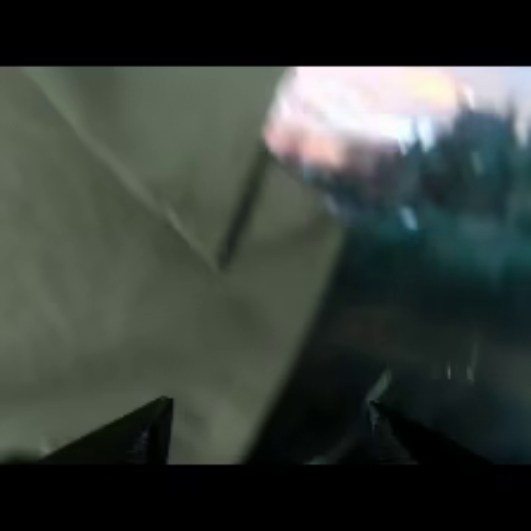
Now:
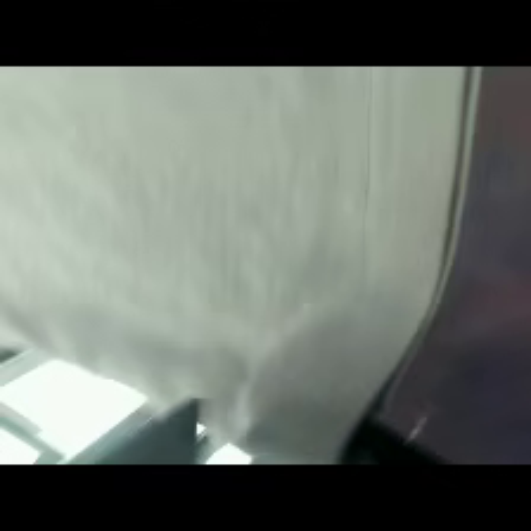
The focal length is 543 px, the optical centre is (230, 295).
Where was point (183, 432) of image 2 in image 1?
on the gripper
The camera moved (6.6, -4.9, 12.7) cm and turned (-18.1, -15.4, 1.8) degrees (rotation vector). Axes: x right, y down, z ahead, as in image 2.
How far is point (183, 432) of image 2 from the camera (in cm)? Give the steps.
In image 1: it moves with the camera, so can't triangulate
Estimated depth ~ 13.7 cm
